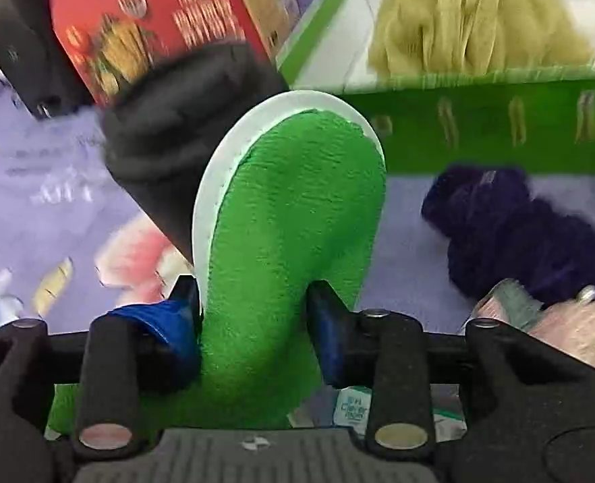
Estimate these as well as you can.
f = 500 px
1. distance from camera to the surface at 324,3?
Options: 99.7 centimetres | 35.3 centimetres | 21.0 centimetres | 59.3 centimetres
35.3 centimetres
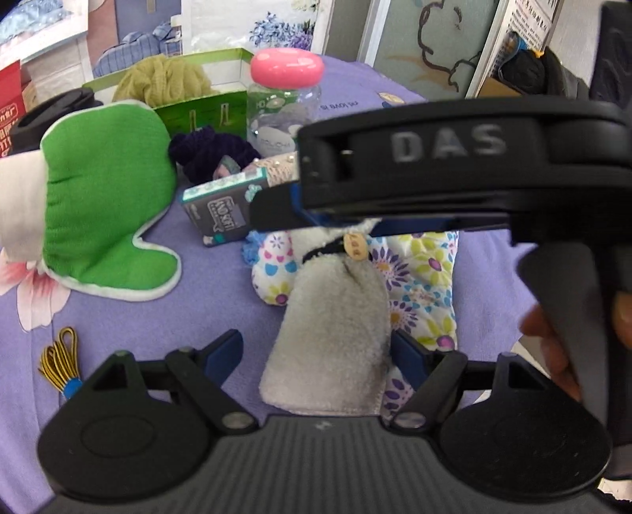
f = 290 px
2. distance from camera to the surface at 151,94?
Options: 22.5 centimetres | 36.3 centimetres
22.5 centimetres
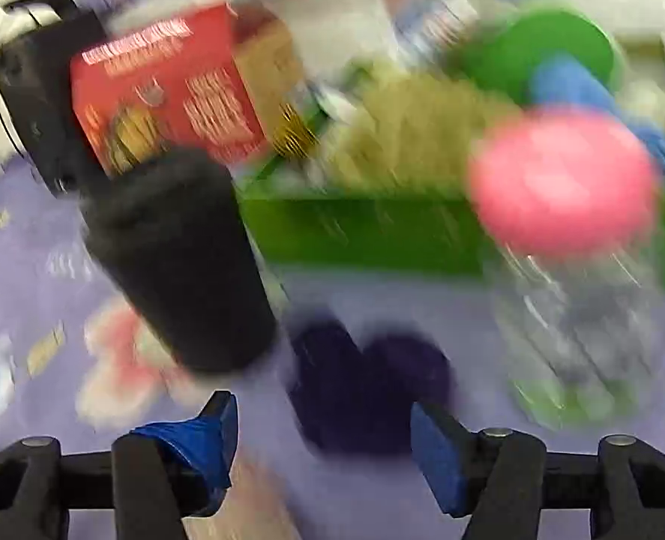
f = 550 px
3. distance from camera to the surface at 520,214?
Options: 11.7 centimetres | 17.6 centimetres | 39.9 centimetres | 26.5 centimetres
17.6 centimetres
